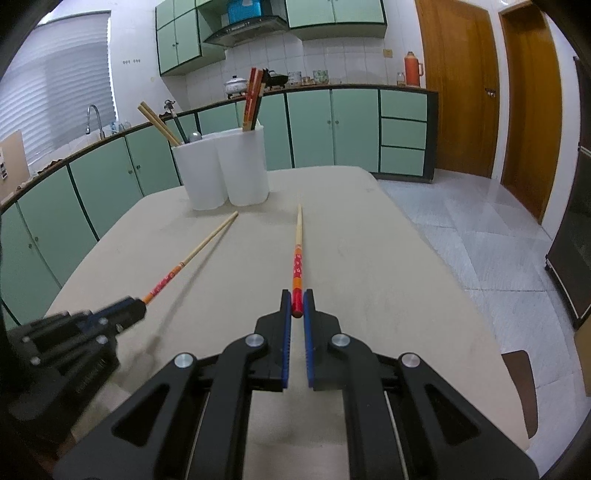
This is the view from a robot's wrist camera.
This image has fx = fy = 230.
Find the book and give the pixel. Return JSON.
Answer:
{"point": null}
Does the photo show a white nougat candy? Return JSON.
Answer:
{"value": false}
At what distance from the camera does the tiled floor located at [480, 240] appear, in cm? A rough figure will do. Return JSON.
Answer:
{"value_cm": 98}
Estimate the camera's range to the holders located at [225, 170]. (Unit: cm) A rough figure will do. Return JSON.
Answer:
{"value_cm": 33}
